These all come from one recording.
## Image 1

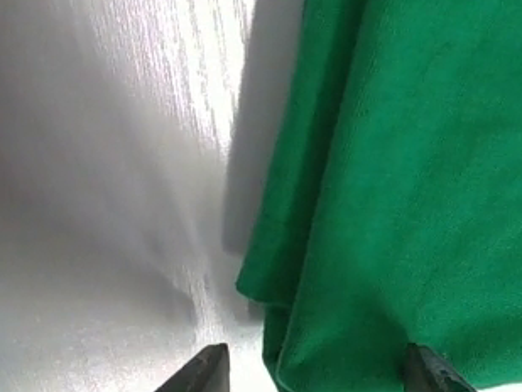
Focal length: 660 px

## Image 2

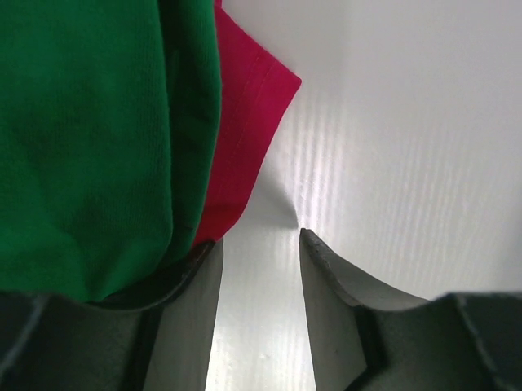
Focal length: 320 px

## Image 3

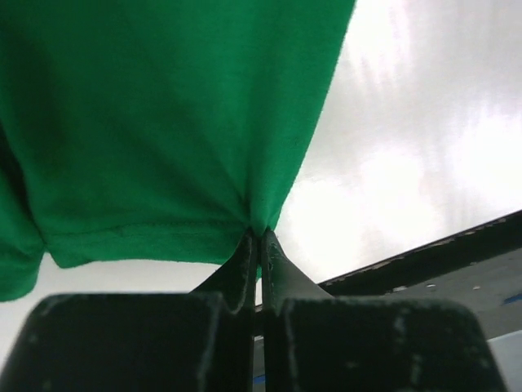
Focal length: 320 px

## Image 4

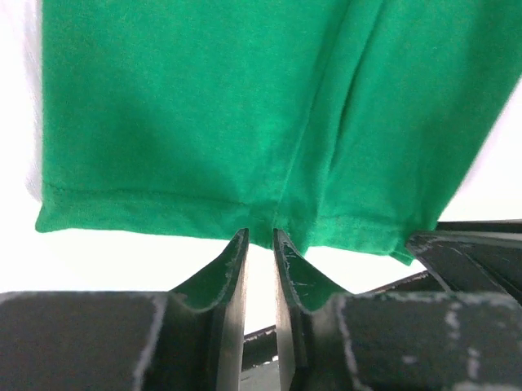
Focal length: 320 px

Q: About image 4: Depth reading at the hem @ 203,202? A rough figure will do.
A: Estimated at 148 mm.
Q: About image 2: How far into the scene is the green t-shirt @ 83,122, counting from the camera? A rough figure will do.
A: The depth is 110 mm.
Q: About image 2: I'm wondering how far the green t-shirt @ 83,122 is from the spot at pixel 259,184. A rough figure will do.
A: About 73 mm apart.
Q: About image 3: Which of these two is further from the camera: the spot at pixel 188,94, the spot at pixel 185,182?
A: The spot at pixel 185,182, by depth.
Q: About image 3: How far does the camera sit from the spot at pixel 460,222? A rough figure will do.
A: 174 mm from the camera.
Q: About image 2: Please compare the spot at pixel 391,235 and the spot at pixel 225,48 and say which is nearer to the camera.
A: It's the spot at pixel 225,48.
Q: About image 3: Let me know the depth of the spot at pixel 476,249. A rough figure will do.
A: Maybe 189 mm.
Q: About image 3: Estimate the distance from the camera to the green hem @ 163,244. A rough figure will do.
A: That's 152 mm.
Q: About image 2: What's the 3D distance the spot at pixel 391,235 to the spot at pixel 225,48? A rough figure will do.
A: Looks like 122 mm.
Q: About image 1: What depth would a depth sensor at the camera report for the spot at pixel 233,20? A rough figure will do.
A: Maybe 124 mm.
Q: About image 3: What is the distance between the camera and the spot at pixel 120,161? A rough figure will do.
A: About 124 mm.
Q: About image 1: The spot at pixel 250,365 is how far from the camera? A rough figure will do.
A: 159 mm or so.
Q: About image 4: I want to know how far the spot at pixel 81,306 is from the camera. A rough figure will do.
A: Close to 33 mm.
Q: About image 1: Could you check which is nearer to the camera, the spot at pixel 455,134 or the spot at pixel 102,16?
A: The spot at pixel 102,16 is in front.
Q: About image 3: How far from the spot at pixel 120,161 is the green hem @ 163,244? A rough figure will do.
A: Just about 47 mm.
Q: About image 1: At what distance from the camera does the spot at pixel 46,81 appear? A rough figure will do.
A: Its depth is about 117 mm.
